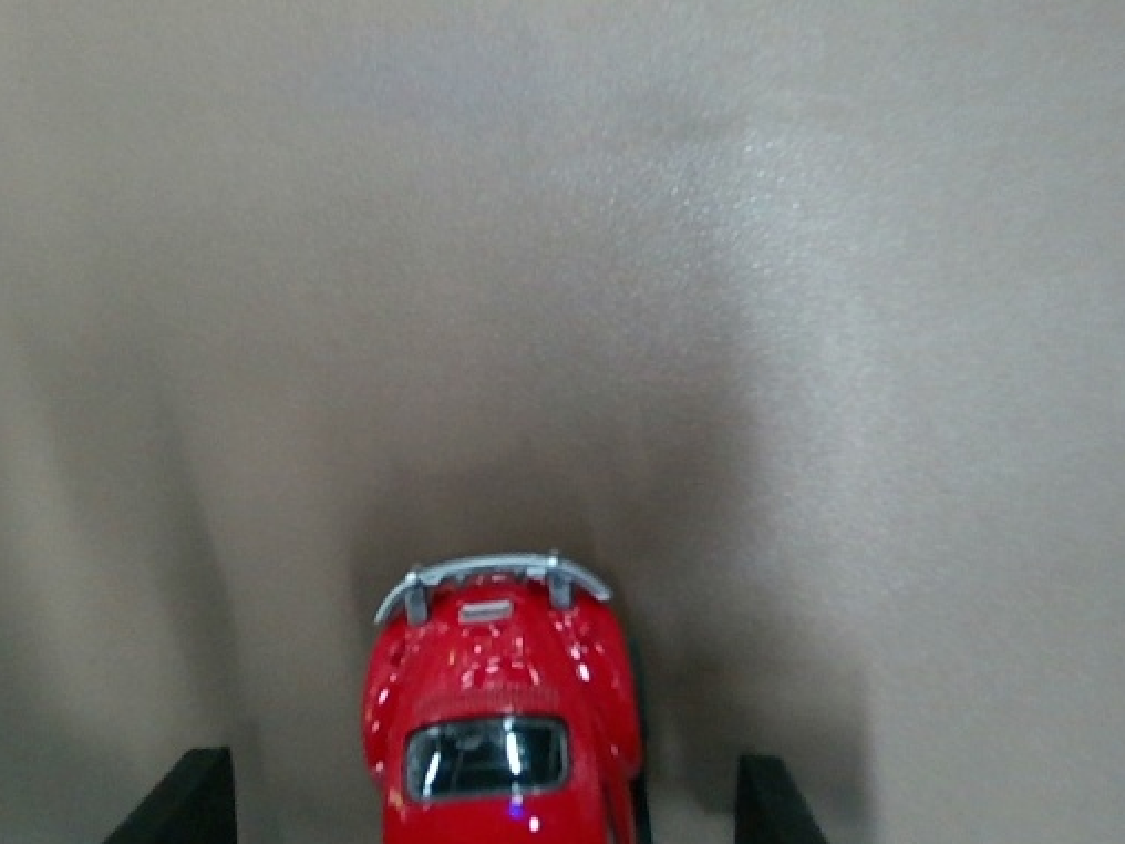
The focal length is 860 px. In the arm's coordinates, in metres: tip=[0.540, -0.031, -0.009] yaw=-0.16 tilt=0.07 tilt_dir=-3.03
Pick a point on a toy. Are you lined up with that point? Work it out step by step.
Toy: pixel (503, 736)
Spot straight below the gripper: (493, 776)
Error right in the image ~ 0.007 m
Error up in the image ~ 0.027 m
Image right, in the arm's axes = (cos(yaw), sin(yaw)) = (cos(-0.16), sin(-0.16)) = (0.987, -0.159)
Image up, in the arm's axes = (-sin(yaw), cos(yaw)) = (0.159, 0.987)
Move = error right * image right + error up * image up = 0.007 * (0.987, -0.159) + 0.027 * (0.159, 0.987) = (0.011, 0.026) m
Target = tip + move = (0.540, -0.031) + (0.011, 0.026) = (0.551, -0.005) m
Length of the move = sqrt(0.011**2 + 0.026**2) = 0.028 m
Lined up (within 0.02 m)? 0.028 >= 0.02, so no
